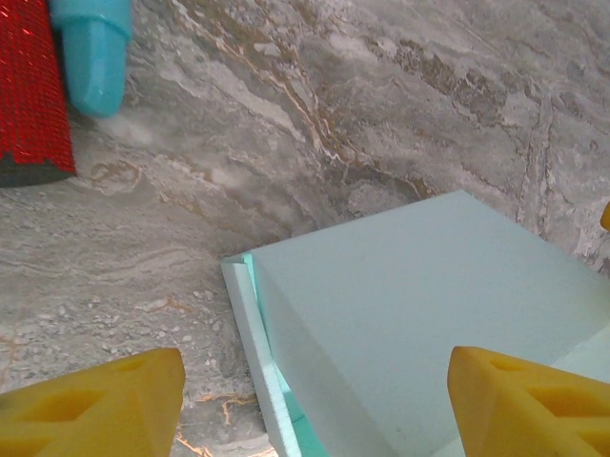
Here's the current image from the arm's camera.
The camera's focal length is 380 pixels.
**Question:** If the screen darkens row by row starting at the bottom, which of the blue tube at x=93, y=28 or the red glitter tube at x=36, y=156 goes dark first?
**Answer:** the red glitter tube

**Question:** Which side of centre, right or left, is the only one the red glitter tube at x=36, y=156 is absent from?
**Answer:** right

